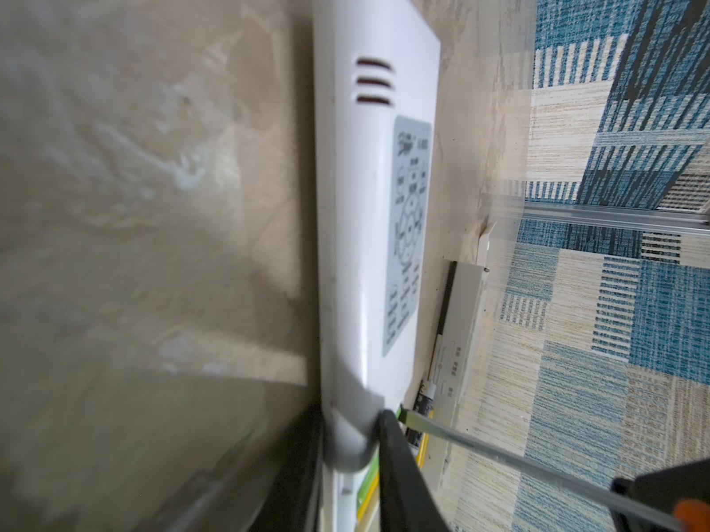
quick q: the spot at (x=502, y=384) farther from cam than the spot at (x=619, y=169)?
yes
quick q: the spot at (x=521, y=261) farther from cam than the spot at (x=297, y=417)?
yes
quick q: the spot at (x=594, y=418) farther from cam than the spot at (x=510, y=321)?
no
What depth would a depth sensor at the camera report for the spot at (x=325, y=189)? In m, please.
0.066 m
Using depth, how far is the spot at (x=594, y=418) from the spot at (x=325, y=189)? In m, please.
0.798 m
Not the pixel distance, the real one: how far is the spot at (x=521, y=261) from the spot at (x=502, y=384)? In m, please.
0.288 m
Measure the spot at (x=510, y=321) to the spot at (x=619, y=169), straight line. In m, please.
0.366 m
